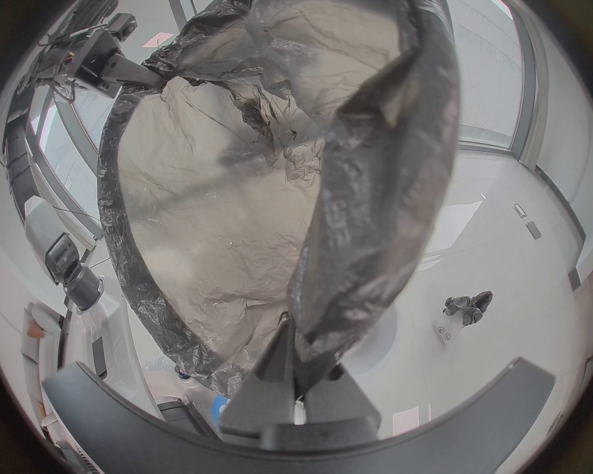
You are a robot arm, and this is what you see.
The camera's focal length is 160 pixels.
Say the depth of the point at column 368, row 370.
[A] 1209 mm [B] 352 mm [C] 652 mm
B
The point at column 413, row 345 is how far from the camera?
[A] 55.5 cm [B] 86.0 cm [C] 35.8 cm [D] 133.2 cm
C
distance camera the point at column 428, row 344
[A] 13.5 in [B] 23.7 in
A
